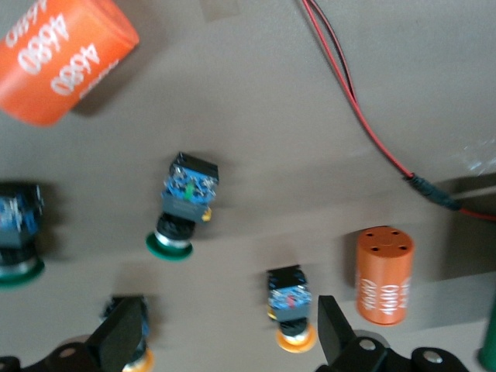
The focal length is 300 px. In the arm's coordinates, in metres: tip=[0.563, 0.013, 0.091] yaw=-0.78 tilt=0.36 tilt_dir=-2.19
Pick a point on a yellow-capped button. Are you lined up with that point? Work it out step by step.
Yellow-capped button: pixel (290, 310)
Where the gripper would land: (230, 210)
Error right in the picture ≈ 0.049 m
Error up in the picture ≈ -0.089 m
Picture right, in the arm's axes = (cos(yaw), sin(yaw)) = (cos(-0.78), sin(-0.78)) = (0.711, -0.703)
Picture up, in the arm's axes = (-sin(yaw), cos(yaw)) = (0.703, 0.711)
Move = error right × picture right + error up × picture up = 0.049 × (0.711, -0.703) + (-0.089) × (0.703, 0.711) = (-0.028, -0.098) m
Goal = tip + move = (0.563, 0.013) + (-0.028, -0.098) = (0.535, -0.085) m
Length of the move = √((-0.028)² + (-0.098)²) = 0.102 m
Lined up (within 0.02 m)? 0.102 ≥ 0.02, so no
